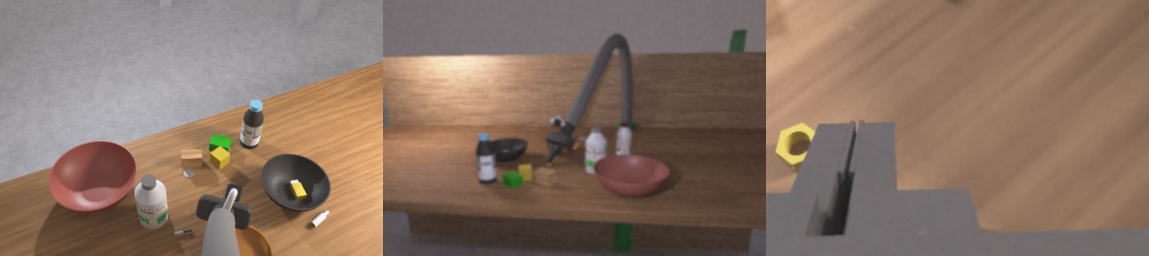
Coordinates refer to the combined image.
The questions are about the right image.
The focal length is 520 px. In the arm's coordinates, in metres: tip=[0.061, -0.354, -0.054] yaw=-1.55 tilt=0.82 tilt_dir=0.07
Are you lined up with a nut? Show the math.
Nut: pixel (789, 140)
Going straight down, the gripper lands at: (864, 173)
Offset right in the picture ≈ -0.019 m
Offset up in the picture ≈ 0.008 m
Picture right, in the arm's axes = (cos(yaw), sin(yaw)) = (cos(-1.55), sin(-1.55)) = (0.021, -1.000)
Picture up, in the arm's axes = (-sin(yaw), cos(yaw)) = (1.000, 0.021)
Move = offset right × picture right + offset up × picture up = -0.019 × (0.021, -1.000) + 0.008 × (1.000, 0.021) = (0.008, 0.019) m
Goal = tip + move = (0.061, -0.354) + (0.008, 0.019) = (0.069, -0.335) m
Distance to move = √(0.008² + 0.019²) = 0.021 m
Lined up (within 0.02 m)? 0.021 ≥ 0.02, so no
